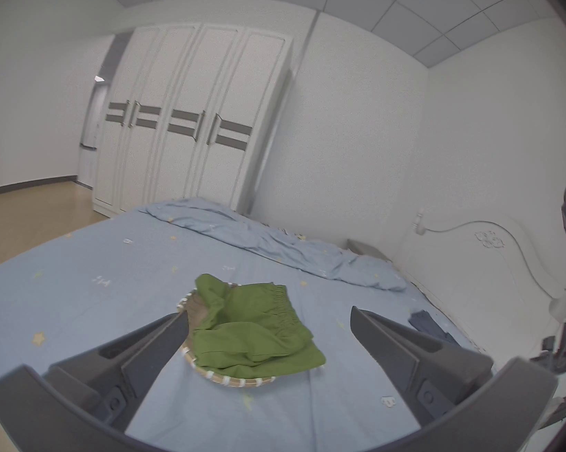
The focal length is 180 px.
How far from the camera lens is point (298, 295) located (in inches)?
25.91

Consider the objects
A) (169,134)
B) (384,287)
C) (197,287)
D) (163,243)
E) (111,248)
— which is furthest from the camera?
(169,134)

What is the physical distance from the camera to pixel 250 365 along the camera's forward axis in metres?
0.268

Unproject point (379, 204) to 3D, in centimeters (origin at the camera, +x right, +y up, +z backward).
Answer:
(109.7, 24.7, -189.4)

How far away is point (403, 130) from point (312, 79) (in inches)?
45.56

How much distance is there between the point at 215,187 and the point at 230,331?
3.975 feet

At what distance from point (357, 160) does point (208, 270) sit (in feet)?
5.866

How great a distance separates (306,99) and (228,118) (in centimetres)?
91.7

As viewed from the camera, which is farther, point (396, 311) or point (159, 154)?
point (159, 154)

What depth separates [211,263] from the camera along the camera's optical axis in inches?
25.56

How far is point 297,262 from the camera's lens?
2.937 ft

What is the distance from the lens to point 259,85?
1.108m

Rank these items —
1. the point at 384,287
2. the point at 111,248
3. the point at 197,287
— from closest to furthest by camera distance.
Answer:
the point at 197,287
the point at 111,248
the point at 384,287

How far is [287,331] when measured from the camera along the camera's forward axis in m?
0.347

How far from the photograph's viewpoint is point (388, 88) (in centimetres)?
154.6

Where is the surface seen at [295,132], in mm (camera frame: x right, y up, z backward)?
(136, 939, -1677)

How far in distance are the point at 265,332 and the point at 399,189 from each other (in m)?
2.171

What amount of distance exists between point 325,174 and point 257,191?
2.417 ft

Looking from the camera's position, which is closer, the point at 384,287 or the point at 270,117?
the point at 384,287

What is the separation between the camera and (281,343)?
11.91 inches

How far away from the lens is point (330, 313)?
0.609 m

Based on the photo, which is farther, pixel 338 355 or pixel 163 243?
pixel 163 243

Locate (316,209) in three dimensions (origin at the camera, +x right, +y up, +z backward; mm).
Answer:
(361, 175, -1884)
